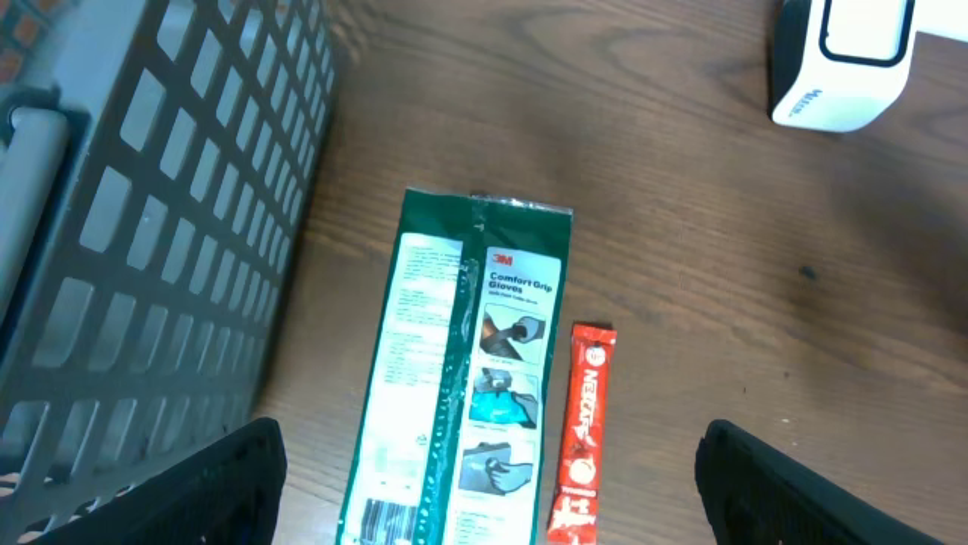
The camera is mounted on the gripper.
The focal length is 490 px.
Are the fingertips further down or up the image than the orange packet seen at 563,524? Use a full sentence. The fingertips are further up in the image.
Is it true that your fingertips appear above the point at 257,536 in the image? Yes.
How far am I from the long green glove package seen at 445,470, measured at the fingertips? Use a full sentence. From the end effector fingertips to the long green glove package seen at 445,470 it is 270 mm.
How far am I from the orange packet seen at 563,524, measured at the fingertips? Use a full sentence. From the end effector fingertips to the orange packet seen at 563,524 it is 292 mm.
